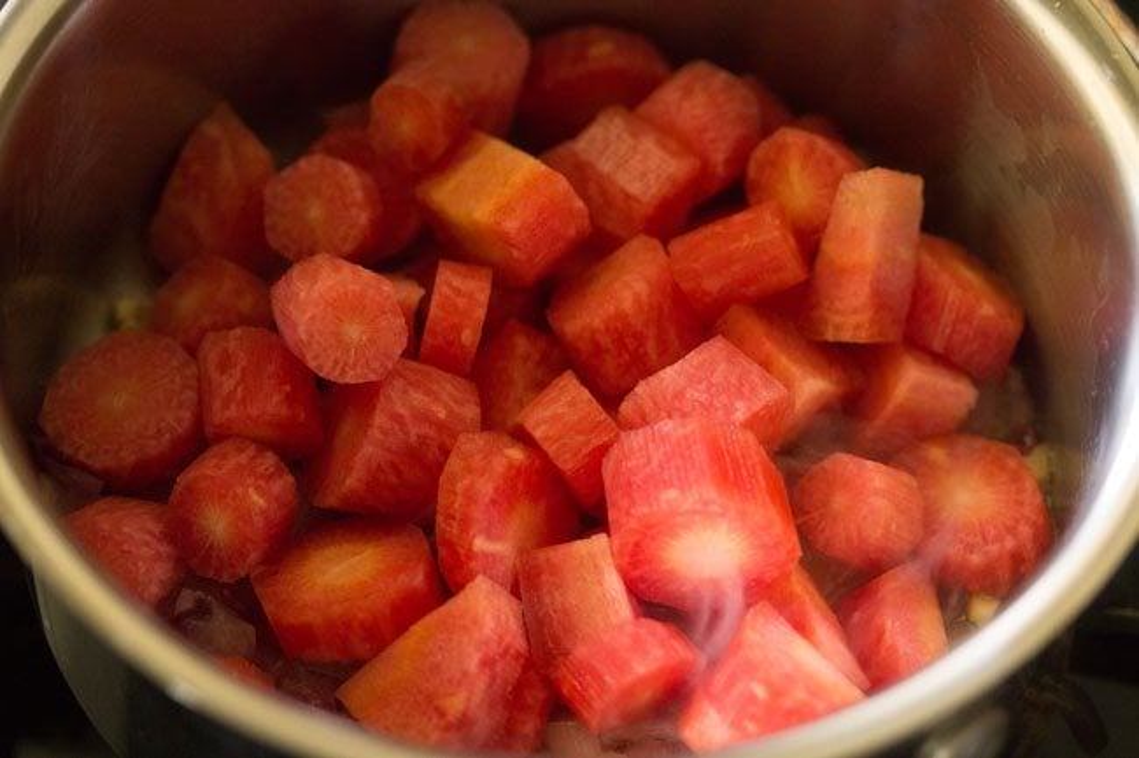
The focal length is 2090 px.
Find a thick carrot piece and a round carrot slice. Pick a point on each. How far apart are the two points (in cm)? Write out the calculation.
Thick carrot piece: pixel (698, 515), depth ≈ 34.4 cm
Round carrot slice: pixel (125, 408), depth ≈ 37.0 cm
Offset in the image plane ≈ 10.1 cm
Depth offset = 37.0 − 34.4 = 2.6 cm
Distance = √(offset in the image plane² + depth offset²) = √(10.1² + 2.6²) = 10.4 cm
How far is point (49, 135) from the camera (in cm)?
36.2
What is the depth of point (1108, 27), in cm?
36.5
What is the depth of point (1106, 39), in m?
0.364
